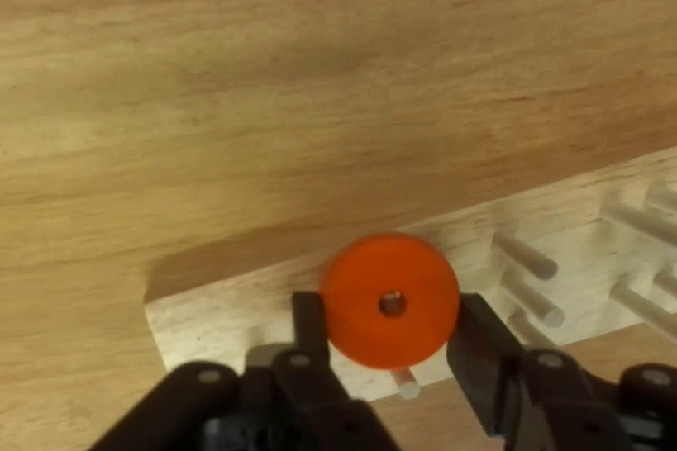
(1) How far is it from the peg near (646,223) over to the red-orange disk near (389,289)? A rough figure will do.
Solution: 8 centimetres.
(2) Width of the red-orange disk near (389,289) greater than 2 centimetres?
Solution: Yes.
